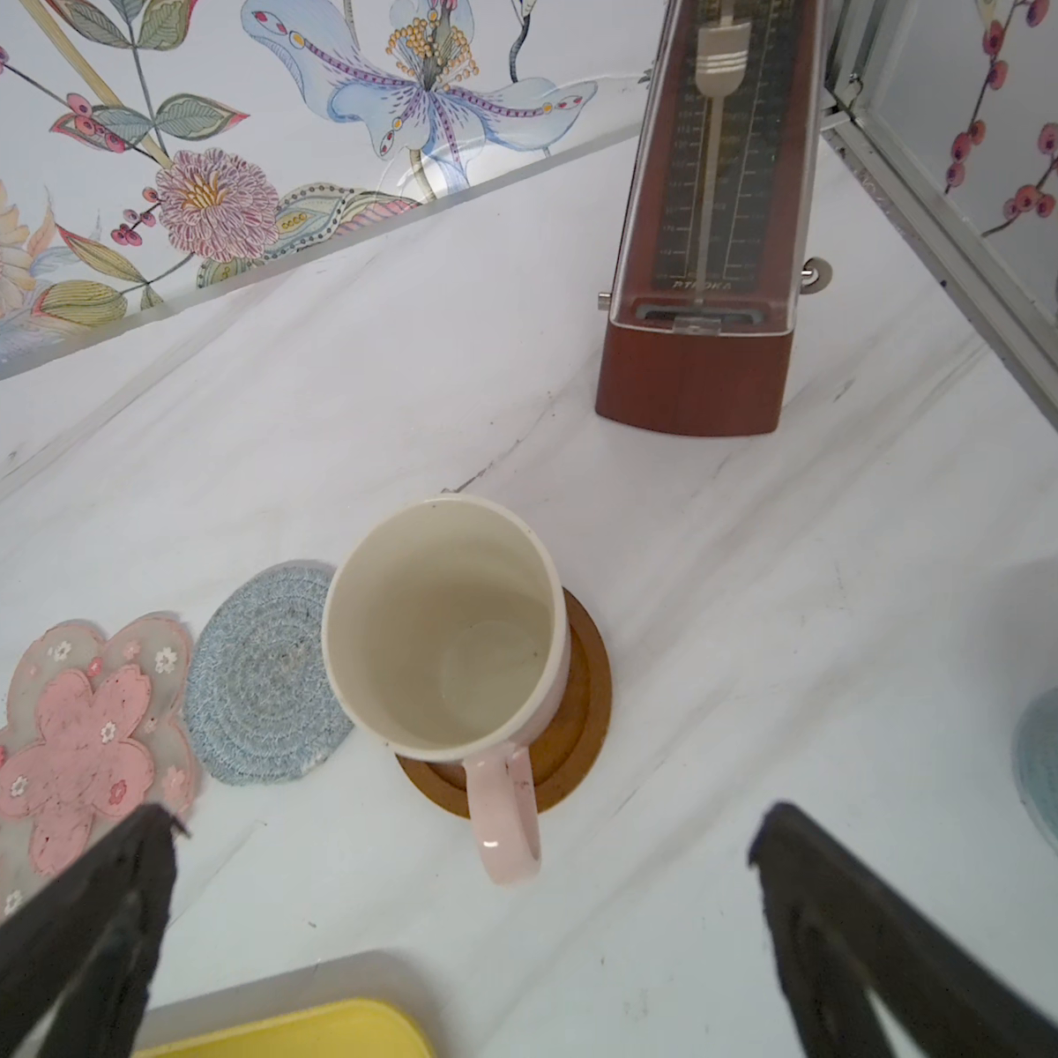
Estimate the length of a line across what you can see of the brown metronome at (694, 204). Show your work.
Actual span ~ 6.9 cm
Edges: (631, 190), (805, 231)
Apparent span = sqrt((805 - 631)**2 + (231 - 190)**2) = 179 px
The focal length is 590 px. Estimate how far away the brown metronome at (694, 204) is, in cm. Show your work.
Depth = focal length * actual span / apparent span = 590 * 6.9 / 179 = 22.7 cm
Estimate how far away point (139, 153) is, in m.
0.415
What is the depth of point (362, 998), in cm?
24.7
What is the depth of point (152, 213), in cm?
44.8
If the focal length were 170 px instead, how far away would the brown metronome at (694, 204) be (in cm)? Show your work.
Depth = focal length * actual span / apparent span = 170 * 6.9 / 179 = 6.6 cm
